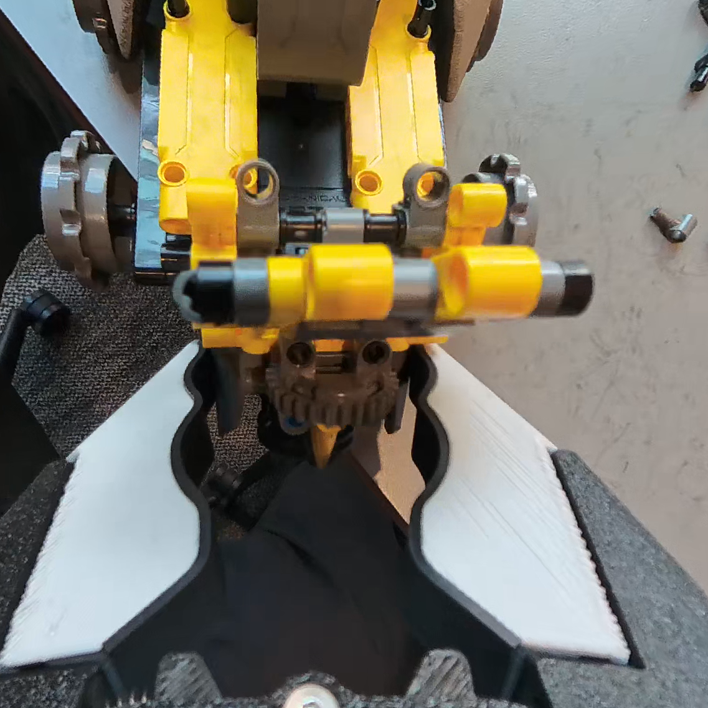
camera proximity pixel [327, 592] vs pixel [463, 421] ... Pixel [463, 421]
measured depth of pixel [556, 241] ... 7.9 inches
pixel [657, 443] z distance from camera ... 7.8 inches
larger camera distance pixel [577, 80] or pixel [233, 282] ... Pixel [577, 80]
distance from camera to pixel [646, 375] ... 7.9 inches
